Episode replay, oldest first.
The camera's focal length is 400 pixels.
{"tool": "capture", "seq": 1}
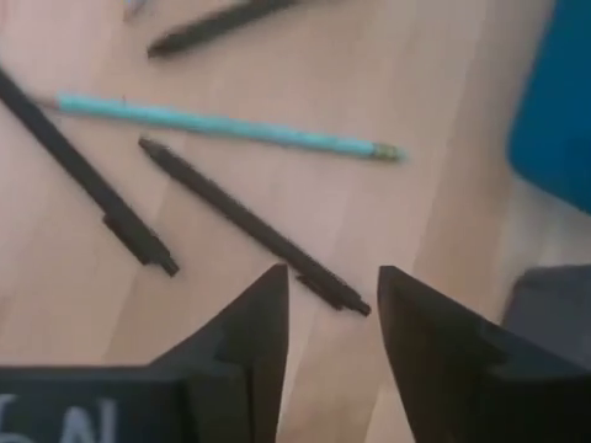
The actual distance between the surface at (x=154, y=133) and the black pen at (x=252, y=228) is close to 6.5 cm.
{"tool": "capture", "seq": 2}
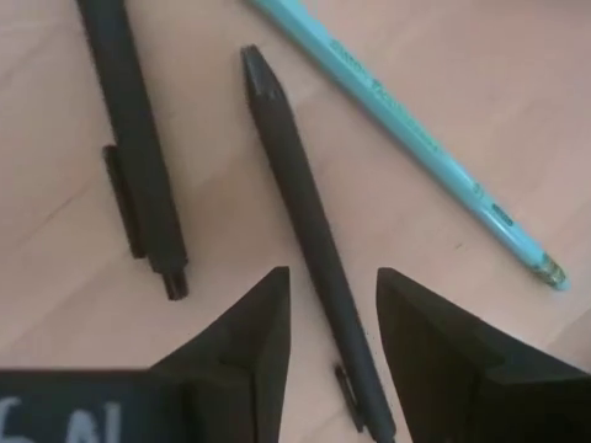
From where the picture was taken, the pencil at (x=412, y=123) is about 11.3 cm away.
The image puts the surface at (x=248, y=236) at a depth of 11.0 cm.
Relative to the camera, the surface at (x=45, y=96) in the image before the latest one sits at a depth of 17.6 cm.
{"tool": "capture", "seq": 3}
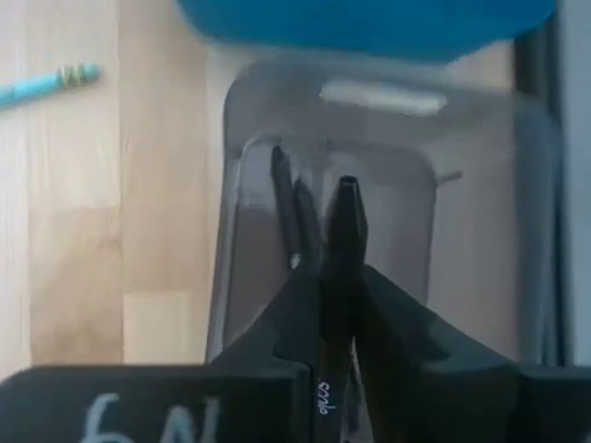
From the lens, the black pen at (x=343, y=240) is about 8.7 cm away.
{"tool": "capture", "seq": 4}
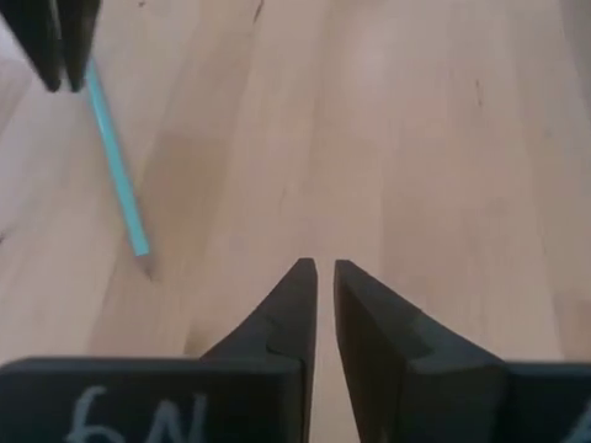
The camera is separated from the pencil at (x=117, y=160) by 22.9 cm.
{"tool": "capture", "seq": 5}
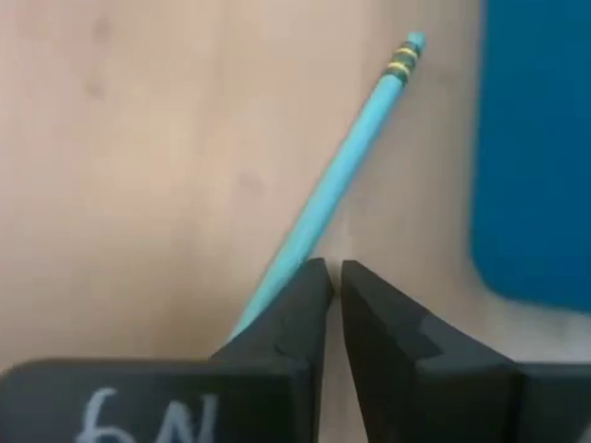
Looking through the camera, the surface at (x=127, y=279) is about 8.1 cm away.
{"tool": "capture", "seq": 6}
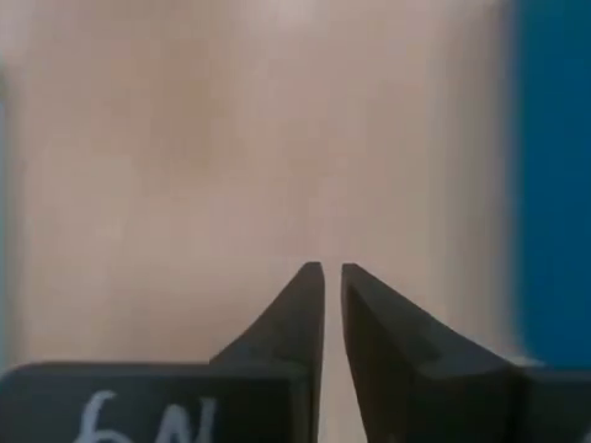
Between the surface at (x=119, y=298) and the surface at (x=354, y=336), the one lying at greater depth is the surface at (x=119, y=298).
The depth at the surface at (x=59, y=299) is 11.0 cm.
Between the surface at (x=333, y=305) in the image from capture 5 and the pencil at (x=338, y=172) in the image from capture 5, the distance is 3.3 cm.
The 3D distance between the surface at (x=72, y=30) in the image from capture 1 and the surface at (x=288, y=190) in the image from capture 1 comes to 12.6 cm.
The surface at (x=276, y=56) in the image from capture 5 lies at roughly 9.7 cm from the camera.
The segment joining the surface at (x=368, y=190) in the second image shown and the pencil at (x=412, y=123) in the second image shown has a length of 2.2 cm.
